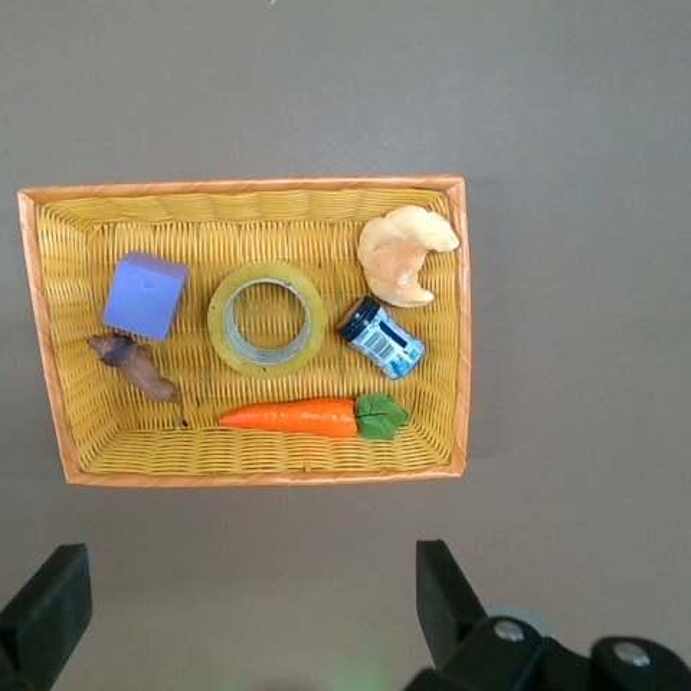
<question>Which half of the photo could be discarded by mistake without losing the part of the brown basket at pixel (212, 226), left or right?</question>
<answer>right</answer>
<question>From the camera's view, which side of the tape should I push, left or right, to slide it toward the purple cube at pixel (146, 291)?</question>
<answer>right</answer>
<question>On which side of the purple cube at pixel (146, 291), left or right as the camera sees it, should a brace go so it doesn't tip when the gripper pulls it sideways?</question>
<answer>right</answer>
